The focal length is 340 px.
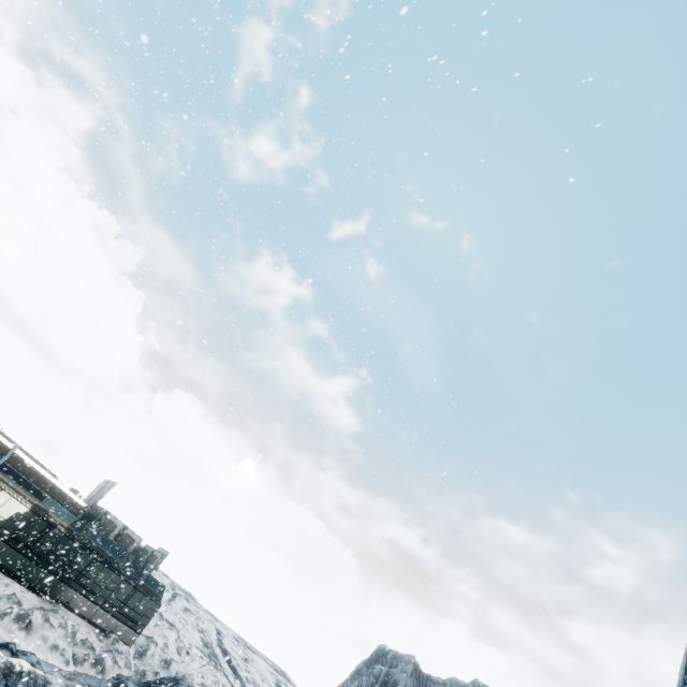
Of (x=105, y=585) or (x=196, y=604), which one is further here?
(x=196, y=604)

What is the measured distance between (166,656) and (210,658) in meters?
10.6

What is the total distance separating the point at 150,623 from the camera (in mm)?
30578

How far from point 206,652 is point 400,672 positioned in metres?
20.8

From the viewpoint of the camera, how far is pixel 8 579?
19.2 metres

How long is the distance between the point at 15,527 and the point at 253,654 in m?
48.9

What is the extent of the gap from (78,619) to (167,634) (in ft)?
44.5

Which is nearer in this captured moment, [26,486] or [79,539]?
[79,539]

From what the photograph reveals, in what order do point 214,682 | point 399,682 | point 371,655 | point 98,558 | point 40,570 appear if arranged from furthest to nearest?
point 371,655, point 214,682, point 399,682, point 98,558, point 40,570

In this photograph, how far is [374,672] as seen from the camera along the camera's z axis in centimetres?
2945

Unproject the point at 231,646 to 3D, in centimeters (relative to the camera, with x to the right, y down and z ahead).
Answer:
(-1471, 3975, 4503)

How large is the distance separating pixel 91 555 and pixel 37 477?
251 inches

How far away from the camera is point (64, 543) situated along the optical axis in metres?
21.4

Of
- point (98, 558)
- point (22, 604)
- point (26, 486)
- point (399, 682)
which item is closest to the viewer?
point (22, 604)

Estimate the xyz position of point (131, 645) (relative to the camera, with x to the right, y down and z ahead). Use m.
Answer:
(-14.10, 20.10, 22.84)

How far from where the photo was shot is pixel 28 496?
21.0 m

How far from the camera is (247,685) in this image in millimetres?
36969

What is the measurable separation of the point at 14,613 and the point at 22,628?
79 cm

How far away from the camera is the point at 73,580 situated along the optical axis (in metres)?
21.4

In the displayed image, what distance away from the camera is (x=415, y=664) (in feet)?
99.7

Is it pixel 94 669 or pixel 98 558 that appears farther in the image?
pixel 98 558

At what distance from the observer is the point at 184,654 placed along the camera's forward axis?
30.6m

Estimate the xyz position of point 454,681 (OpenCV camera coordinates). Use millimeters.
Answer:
(9531, 28962, 29469)
